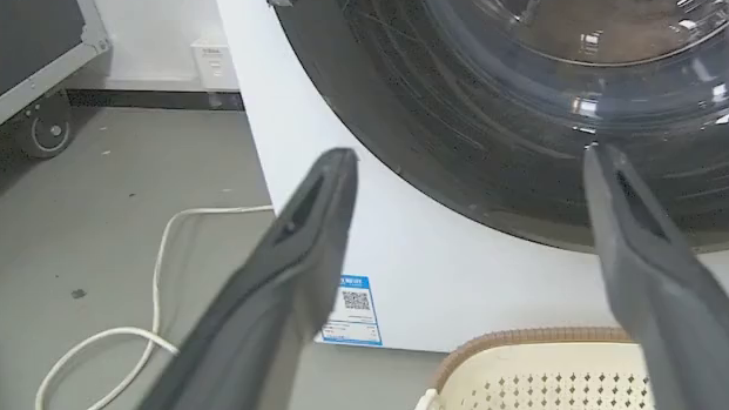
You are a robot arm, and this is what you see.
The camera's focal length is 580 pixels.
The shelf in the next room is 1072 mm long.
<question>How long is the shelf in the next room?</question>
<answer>1072 mm</answer>
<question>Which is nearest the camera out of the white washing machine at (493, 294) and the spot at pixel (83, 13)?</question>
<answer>The white washing machine at (493, 294).</answer>
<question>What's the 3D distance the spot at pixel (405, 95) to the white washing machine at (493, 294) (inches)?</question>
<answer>About 9.5 inches.</answer>
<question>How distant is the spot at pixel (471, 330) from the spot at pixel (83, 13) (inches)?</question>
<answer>About 37.8 inches.</answer>
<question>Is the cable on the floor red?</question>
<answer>No, the cable on the floor is white.</answer>
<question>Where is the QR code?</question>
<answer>The QR code is on the blue-and-white label on the front of the white machine.</answer>
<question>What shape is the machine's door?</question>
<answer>The machine's door is round.</answer>
